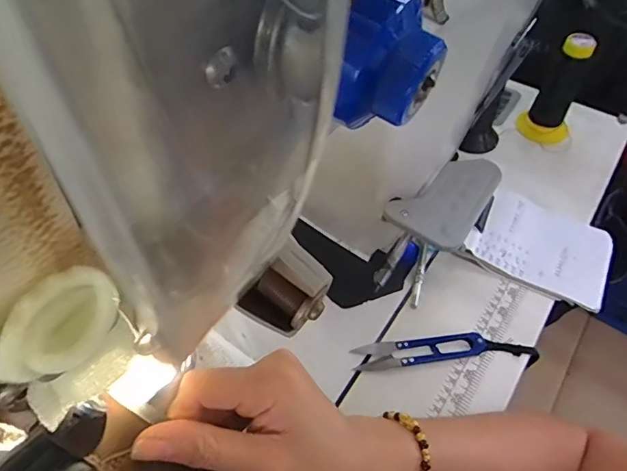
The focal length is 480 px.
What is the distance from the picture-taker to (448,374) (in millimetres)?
428

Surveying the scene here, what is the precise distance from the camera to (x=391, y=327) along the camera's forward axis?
456 millimetres

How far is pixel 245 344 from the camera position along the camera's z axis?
430 mm

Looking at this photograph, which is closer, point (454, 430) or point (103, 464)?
point (103, 464)

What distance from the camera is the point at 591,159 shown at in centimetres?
63.0

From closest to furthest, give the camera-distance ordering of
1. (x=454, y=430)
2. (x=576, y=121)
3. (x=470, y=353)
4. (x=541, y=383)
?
(x=454, y=430) < (x=470, y=353) < (x=576, y=121) < (x=541, y=383)

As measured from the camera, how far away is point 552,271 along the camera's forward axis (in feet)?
1.616

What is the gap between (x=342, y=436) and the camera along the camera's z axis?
9.53 inches

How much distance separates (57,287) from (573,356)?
69.64 inches

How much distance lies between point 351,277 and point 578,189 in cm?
35.4

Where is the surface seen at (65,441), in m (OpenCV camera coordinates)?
(-0.106, 0.088, 0.207)

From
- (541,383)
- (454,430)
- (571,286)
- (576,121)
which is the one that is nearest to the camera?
(454,430)

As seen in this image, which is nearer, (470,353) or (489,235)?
(470,353)

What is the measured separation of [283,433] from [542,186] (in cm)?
53.5

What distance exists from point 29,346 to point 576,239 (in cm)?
55.0

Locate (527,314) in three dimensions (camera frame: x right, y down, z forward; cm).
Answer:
(20.8, 7.7, 46.9)

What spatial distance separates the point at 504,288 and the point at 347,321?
167 mm

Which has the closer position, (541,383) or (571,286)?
(571,286)

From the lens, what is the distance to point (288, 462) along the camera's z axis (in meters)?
0.220

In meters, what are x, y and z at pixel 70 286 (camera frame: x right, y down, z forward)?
(-0.042, 0.009, 0.082)

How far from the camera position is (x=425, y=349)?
0.440 m

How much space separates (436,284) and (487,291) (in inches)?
2.08

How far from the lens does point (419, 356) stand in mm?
433
